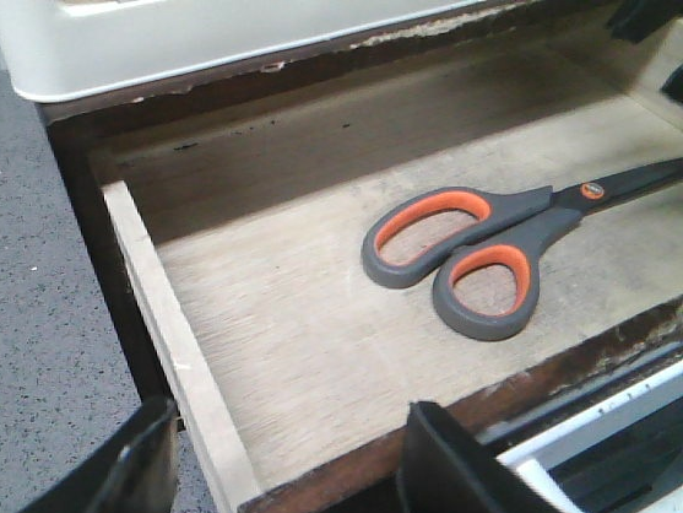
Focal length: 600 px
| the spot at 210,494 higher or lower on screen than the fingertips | lower |
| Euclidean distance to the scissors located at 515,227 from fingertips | 0.203 metres |
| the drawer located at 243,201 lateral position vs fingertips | 0.021 metres to the left |
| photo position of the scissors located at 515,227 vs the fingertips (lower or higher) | higher |
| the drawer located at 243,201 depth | 0.301 metres |
